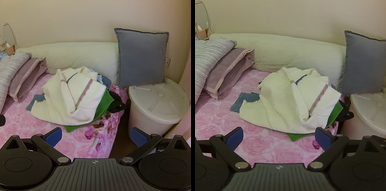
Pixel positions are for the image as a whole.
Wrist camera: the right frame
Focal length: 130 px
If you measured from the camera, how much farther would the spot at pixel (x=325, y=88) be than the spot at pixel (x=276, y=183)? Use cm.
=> 53.0
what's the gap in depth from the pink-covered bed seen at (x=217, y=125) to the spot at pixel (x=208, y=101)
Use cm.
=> 13.7
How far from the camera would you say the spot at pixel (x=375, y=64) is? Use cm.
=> 72.3
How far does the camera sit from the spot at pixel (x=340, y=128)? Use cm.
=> 108.7
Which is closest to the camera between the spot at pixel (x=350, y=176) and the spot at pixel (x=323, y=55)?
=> spot at pixel (x=350, y=176)
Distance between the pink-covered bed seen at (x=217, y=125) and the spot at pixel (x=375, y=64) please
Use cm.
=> 108.5
